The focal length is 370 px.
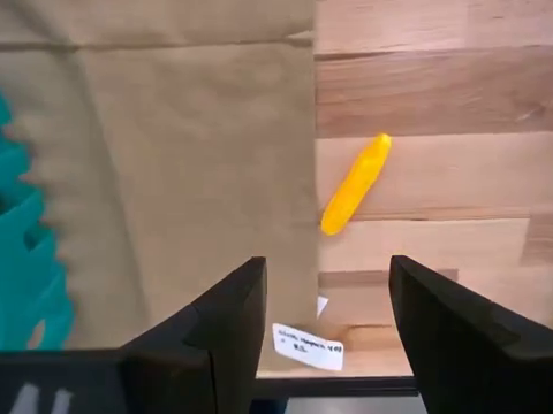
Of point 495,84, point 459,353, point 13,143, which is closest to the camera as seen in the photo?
point 459,353

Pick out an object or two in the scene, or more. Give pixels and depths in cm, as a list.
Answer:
- small white label (308, 344): 26.2 cm

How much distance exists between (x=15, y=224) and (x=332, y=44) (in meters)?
0.192

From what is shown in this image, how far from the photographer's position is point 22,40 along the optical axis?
0.198 m

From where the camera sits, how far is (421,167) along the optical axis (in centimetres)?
21.4

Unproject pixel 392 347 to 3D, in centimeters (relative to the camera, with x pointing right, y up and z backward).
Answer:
(8.4, -10.3, -26.8)

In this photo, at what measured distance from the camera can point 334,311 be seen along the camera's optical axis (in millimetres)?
257

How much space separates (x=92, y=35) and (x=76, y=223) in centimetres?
11.2

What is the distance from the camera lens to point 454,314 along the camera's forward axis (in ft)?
0.225

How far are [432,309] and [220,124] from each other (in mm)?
161

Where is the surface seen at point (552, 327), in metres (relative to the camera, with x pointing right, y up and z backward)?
(0.195, -0.085, -0.253)

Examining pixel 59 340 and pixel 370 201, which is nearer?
pixel 370 201

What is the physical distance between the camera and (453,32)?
0.185 m

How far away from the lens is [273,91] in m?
0.200

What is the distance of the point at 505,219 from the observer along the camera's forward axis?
22.3 cm

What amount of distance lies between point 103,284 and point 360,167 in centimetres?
18.6

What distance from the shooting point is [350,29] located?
0.187m

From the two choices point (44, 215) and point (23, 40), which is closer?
point (23, 40)
